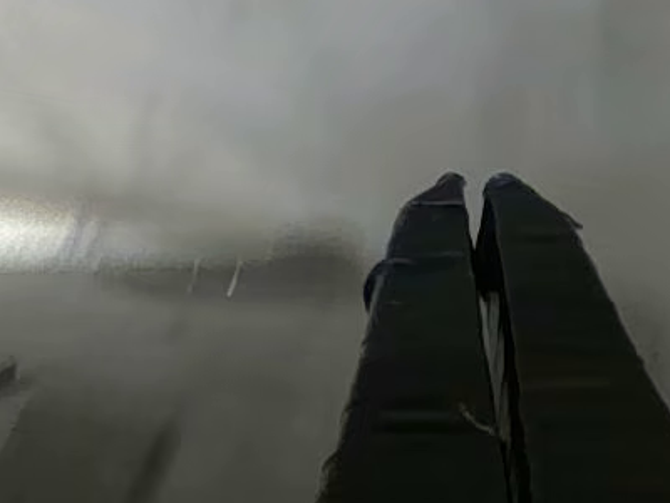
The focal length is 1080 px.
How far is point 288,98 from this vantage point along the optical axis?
1.674ft

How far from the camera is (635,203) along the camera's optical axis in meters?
0.454

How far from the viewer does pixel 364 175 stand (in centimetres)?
53.5

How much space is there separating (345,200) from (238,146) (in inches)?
2.45

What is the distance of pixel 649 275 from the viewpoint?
49.4cm

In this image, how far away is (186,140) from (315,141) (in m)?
0.090

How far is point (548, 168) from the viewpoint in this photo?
0.463 meters

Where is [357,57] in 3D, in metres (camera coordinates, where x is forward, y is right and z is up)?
(0.461, 0.010, 0.081)

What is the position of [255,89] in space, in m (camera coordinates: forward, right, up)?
(0.517, -0.037, 0.076)

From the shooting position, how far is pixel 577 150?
0.442 meters

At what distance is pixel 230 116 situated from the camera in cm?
54.7

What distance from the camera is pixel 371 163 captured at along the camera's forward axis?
20.60 inches

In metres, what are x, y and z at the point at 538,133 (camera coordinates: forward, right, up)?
(0.446, 0.085, 0.048)

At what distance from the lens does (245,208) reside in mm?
624
